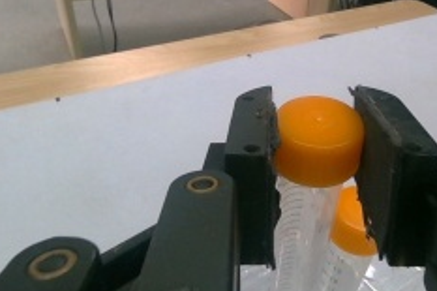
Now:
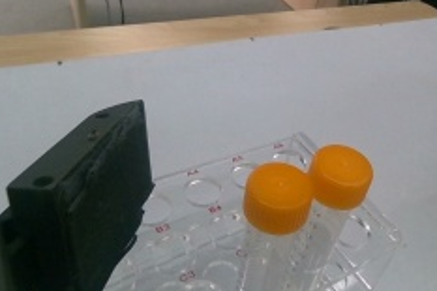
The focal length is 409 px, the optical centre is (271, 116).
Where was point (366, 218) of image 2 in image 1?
hidden
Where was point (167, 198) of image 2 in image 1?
hidden
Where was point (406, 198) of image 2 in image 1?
hidden
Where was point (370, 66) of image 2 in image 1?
[370, 73]
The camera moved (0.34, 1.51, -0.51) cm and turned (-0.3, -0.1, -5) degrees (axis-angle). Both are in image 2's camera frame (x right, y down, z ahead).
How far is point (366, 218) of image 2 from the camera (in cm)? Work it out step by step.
Match in image 1: hidden, so can't triangulate
Depth ≈ 18.3 cm
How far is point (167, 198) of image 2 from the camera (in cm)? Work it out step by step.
Match in image 1: hidden, so can't triangulate
Depth ≈ 17.8 cm
